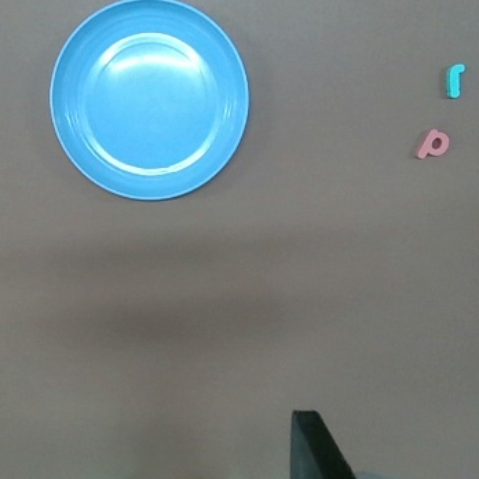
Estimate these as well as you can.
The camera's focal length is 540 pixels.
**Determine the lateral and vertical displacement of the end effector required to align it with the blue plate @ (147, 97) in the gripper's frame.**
13mm to the left; 155mm up.

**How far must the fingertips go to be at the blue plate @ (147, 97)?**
428mm.

